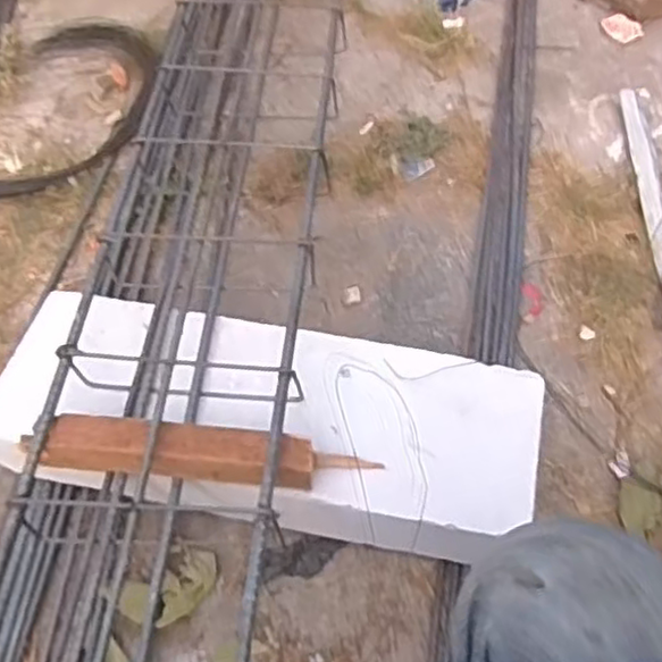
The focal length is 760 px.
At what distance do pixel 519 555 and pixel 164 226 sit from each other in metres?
0.81

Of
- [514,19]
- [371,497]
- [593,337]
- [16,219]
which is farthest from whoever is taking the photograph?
[514,19]

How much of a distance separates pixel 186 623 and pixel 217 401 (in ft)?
0.76

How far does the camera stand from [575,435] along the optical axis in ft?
2.91

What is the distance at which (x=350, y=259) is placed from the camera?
1.06 metres

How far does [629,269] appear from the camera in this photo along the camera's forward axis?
1007 millimetres

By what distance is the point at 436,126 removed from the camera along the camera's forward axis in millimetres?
1182

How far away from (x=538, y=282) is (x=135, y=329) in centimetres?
52.3

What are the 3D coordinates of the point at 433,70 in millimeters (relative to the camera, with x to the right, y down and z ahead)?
(174, -440, 1255)

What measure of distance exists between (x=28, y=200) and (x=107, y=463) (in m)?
0.55

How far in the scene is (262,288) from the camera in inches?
41.28

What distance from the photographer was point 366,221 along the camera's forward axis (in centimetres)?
109.3

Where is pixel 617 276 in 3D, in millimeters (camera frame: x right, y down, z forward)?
(390, -75, 1005)

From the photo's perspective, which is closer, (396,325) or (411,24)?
(396,325)

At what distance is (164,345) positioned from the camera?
83.4cm

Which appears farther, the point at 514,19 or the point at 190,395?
the point at 514,19

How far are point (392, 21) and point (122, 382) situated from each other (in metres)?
0.82

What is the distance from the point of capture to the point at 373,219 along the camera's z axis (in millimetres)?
1096

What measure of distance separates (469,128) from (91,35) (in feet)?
2.22

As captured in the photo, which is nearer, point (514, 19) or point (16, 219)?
point (16, 219)

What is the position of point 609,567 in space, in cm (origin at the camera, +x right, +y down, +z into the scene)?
(14.2, 12.0, 38.3)

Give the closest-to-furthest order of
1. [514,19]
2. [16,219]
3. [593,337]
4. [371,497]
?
[371,497]
[593,337]
[16,219]
[514,19]

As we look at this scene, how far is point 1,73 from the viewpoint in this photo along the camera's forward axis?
128.8cm
